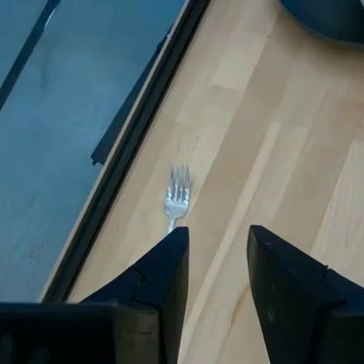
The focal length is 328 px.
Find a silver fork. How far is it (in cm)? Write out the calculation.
Location: (178, 192)
Endpoints: (178, 166), (178, 220)
Apparent size = 220 - 166 = 54 px
Physical size ≈ 6.7 cm
Depth = focal length · physical size / apparent size = 328 · 6.7 / 54 = 40.7 cm
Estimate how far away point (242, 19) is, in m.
0.44
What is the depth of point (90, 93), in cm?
145.0
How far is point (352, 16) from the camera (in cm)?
39.7
